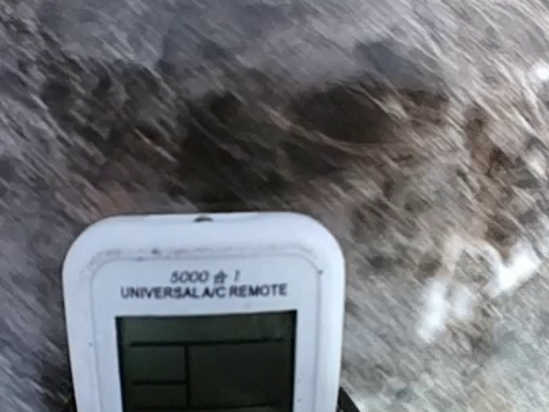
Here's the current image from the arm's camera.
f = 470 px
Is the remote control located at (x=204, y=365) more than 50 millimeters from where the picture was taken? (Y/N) Y
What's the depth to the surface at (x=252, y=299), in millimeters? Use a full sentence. The distance from the camera to the surface at (x=252, y=299) is 77 millimeters.
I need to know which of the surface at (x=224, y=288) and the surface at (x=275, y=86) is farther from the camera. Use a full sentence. Ranking the surface at (x=224, y=288) and the surface at (x=275, y=86) by depth, the farther comes out as the surface at (x=275, y=86).
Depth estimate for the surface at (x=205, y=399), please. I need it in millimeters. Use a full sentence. The surface at (x=205, y=399) has a depth from the camera of 77 millimeters.
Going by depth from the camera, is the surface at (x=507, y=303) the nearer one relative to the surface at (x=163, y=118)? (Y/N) N
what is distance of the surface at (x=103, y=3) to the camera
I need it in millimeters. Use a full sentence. Looking through the camera, the surface at (x=103, y=3) is about 89 millimeters away.
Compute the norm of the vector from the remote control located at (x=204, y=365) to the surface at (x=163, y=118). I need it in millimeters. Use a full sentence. distance from the remote control located at (x=204, y=365) to the surface at (x=163, y=118) is roughly 50 millimeters
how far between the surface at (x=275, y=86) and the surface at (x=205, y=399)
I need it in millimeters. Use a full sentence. Between the surface at (x=275, y=86) and the surface at (x=205, y=399), the distance is 65 millimeters.
